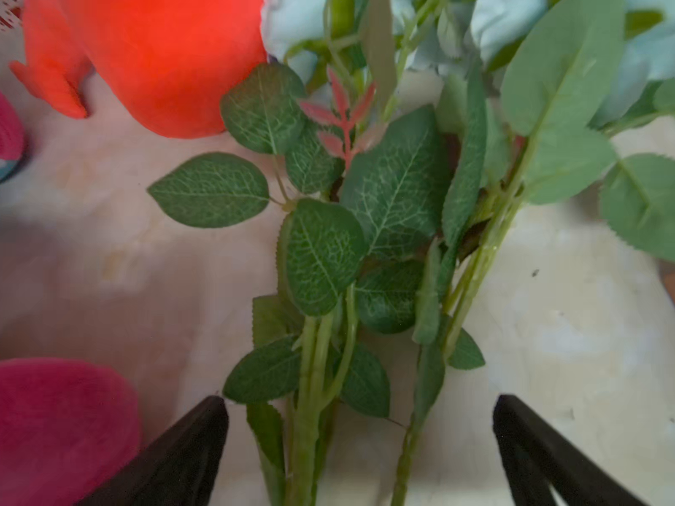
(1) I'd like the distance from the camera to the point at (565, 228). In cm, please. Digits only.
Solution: 12.8
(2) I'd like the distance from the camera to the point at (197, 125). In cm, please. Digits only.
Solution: 16.7
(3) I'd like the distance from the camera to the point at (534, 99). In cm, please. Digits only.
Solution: 9.6
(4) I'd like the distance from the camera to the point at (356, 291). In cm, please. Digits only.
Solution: 10.1
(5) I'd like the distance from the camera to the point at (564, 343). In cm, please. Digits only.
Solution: 11.7
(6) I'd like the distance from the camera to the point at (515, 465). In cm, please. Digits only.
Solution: 8.1
